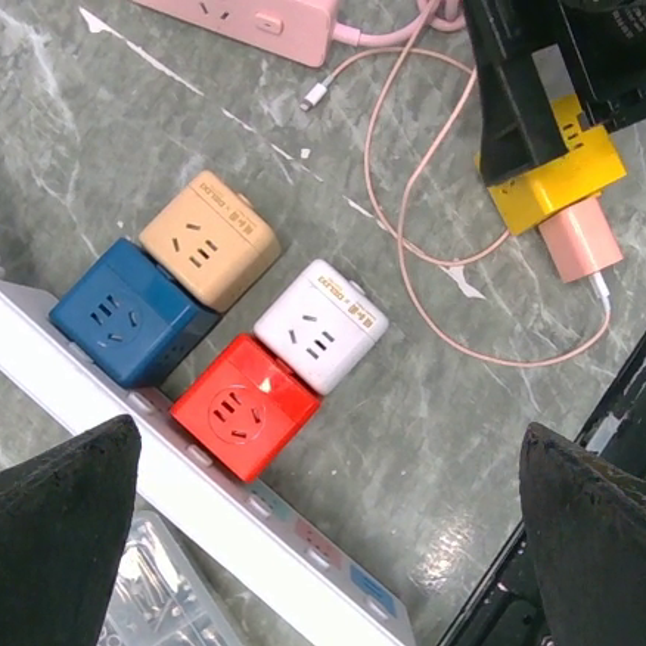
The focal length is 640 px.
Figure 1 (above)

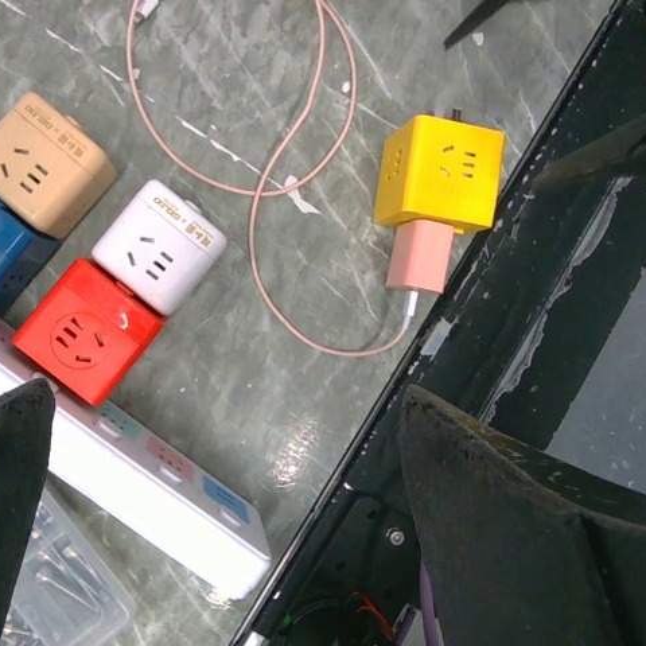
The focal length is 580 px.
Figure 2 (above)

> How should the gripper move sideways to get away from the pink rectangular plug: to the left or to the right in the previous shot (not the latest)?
left
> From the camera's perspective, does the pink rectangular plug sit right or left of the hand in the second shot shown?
right
